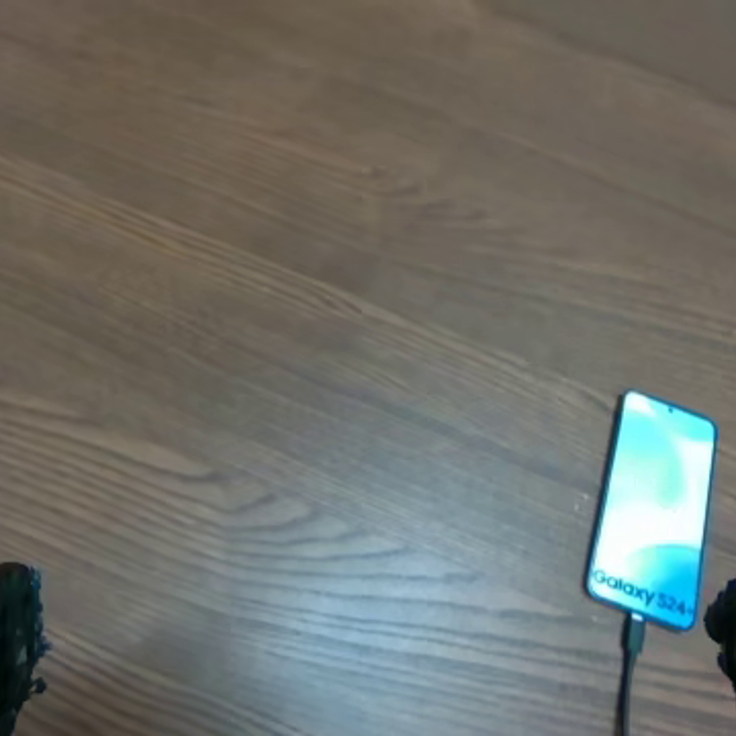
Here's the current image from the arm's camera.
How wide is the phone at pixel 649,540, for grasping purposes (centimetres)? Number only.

7.5

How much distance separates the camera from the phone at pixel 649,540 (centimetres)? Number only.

45.0

